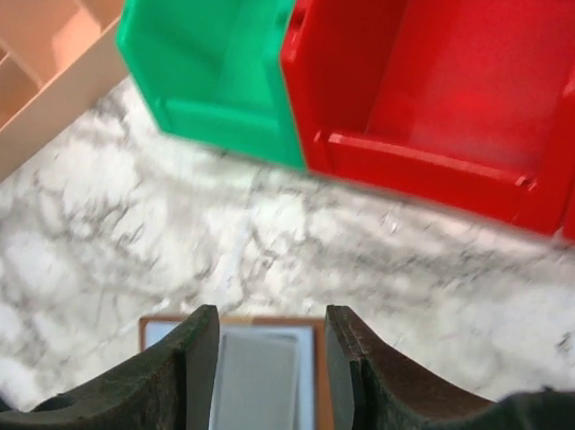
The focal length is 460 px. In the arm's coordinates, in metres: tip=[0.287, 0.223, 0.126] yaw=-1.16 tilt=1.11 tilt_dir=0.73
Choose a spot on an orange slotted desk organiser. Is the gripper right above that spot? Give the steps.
Orange slotted desk organiser: at (4, 64)
Going straight down, the gripper lands at: (394, 316)
Error right in the picture ≈ -0.293 m
Error up in the picture ≈ 0.206 m
Picture right, in the arm's axes = (cos(yaw), sin(yaw)) = (cos(-1.16), sin(-1.16)) = (0.399, -0.917)
Picture up, in the arm's axes = (-sin(yaw), cos(yaw)) = (0.917, 0.399)
Move = error right × picture right + error up × picture up = -0.293 × (0.399, -0.917) + 0.206 × (0.917, 0.399) = (0.072, 0.351) m
New position = tip + move = (0.287, 0.223) + (0.072, 0.351) = (0.359, 0.574) m
Distance to move = √(0.072² + 0.351²) = 0.358 m
Lined up (within 0.02 m)? 0.358 ≥ 0.02, so no
